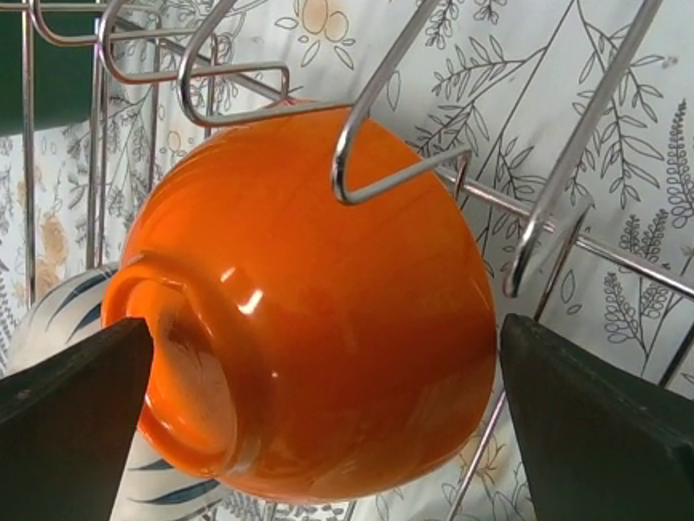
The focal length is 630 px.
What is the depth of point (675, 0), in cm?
13.5
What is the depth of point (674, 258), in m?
0.147
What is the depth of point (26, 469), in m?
0.090
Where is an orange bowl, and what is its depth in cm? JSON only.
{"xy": [314, 302], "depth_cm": 12.6}
